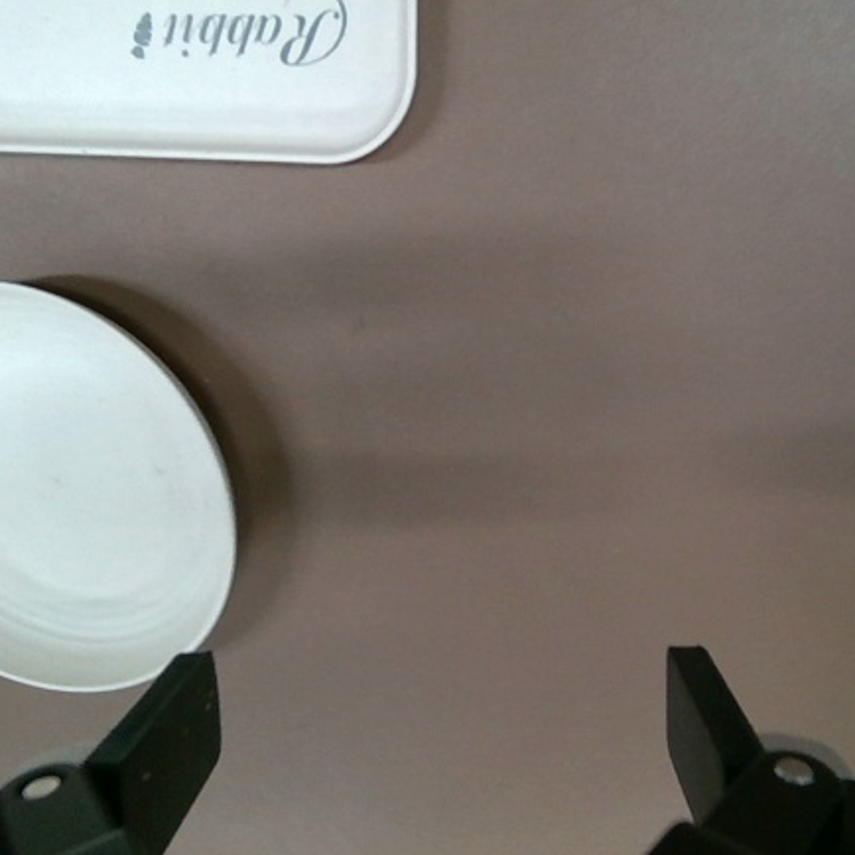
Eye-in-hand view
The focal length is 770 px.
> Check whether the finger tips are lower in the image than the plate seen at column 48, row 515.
yes
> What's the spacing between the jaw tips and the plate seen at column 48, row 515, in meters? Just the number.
0.286
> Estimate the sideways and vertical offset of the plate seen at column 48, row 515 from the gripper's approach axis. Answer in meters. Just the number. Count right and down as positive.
-0.202, 0.026
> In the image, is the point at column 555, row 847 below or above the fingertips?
below
